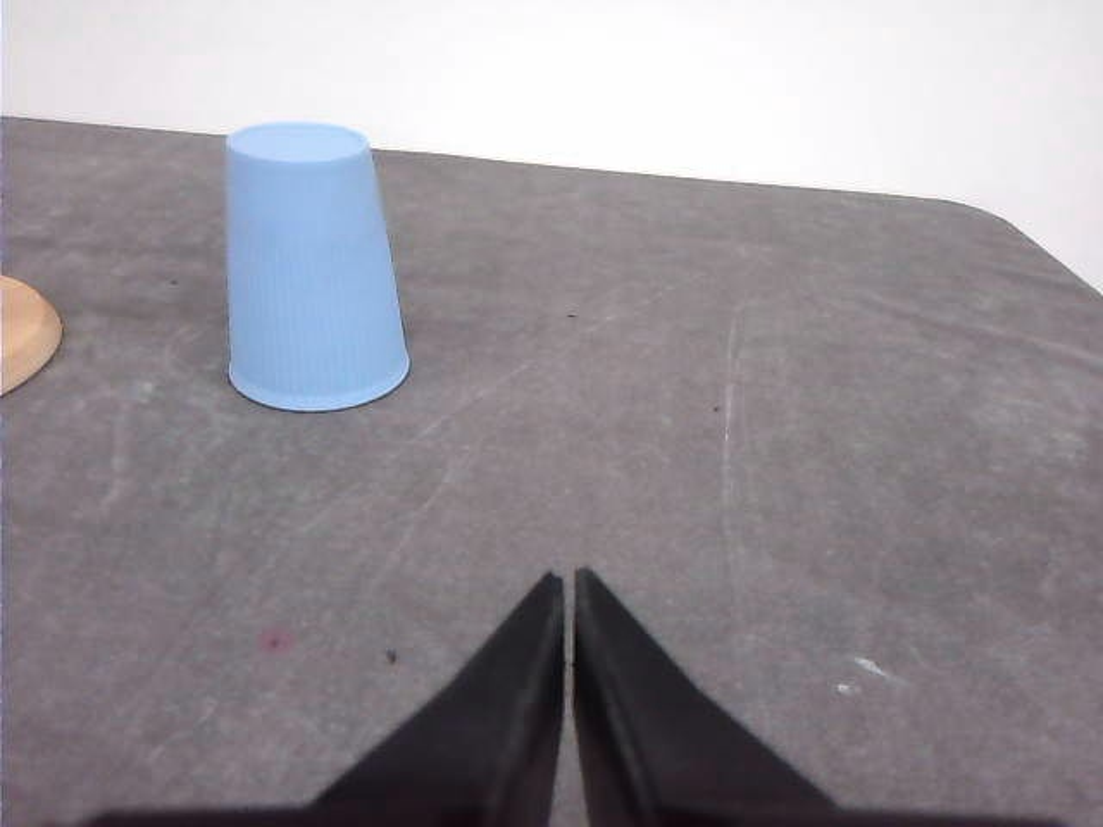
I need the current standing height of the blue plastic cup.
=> ~4 inches
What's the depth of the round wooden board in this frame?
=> ~14 inches
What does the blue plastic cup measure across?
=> ~3 inches
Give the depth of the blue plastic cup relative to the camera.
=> ~13 inches
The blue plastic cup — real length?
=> ~5 inches
